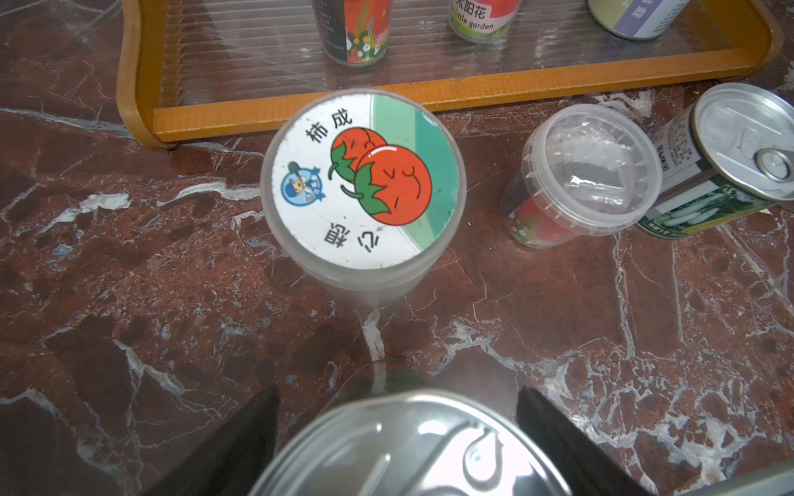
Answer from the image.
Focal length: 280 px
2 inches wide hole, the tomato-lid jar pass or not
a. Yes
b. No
b.
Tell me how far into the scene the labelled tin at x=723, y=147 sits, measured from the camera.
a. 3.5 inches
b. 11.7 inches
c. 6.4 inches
c.
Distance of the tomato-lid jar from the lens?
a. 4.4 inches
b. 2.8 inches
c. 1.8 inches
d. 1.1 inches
a.
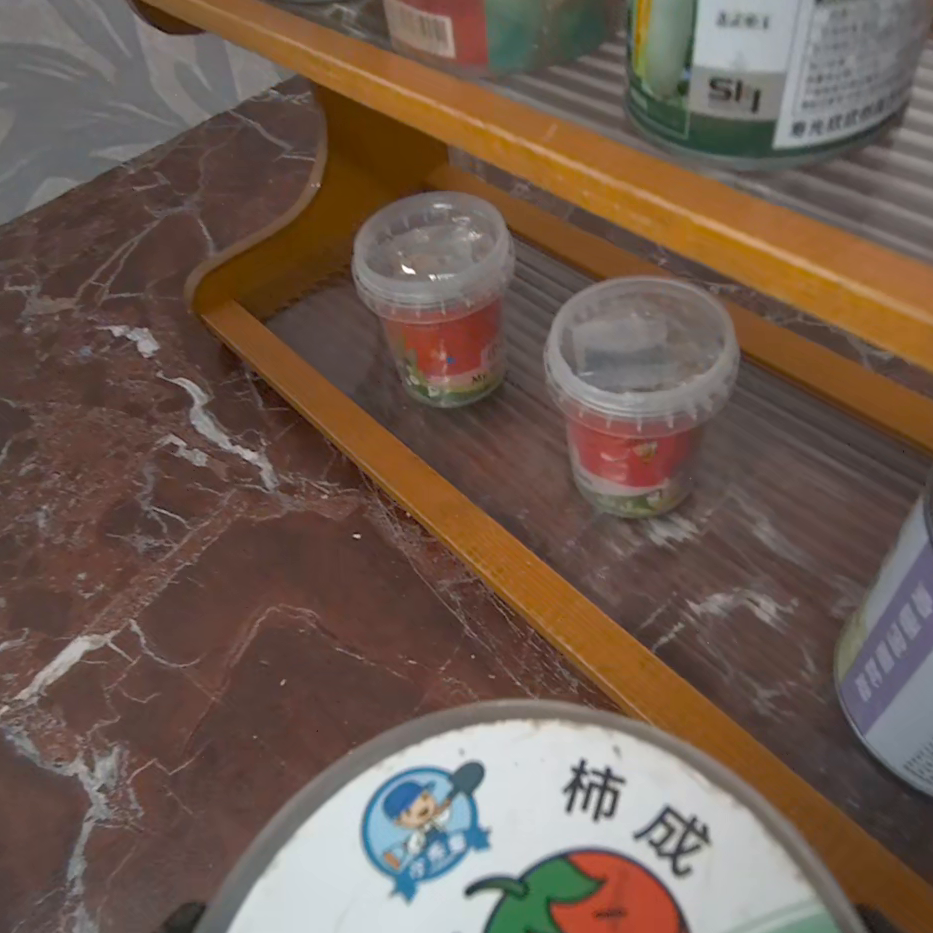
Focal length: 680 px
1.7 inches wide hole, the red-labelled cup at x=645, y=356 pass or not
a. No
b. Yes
a.
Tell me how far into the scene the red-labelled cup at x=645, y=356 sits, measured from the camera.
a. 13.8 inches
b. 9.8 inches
b.
